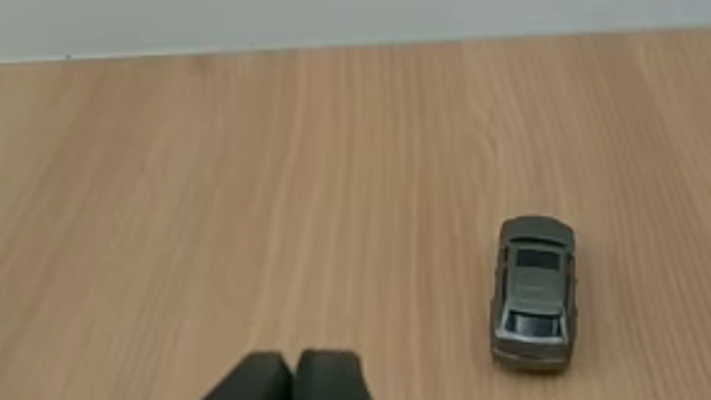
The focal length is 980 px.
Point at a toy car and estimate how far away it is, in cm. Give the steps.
Pixel: (533, 303)
Opposite edges: (496, 294), (574, 294)
Size in pixels = 574 - 496 = 78 px
Physical size ≈ 2.4 cm
Distance = focal length · physical size / size in pixels = 980 · 2.4 / 78 = 30.2 cm
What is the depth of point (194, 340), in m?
0.317
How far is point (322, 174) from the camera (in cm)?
39.2
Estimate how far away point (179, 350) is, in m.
0.313
